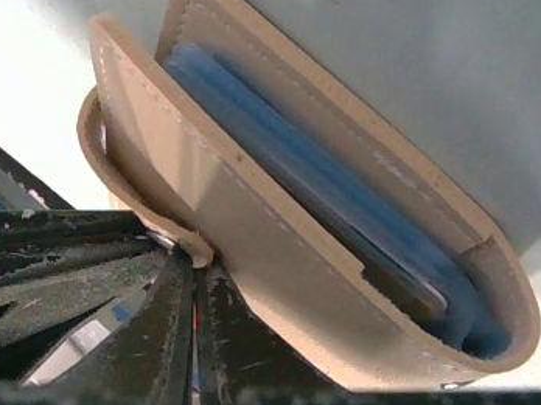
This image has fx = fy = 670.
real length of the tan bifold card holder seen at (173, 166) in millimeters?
79
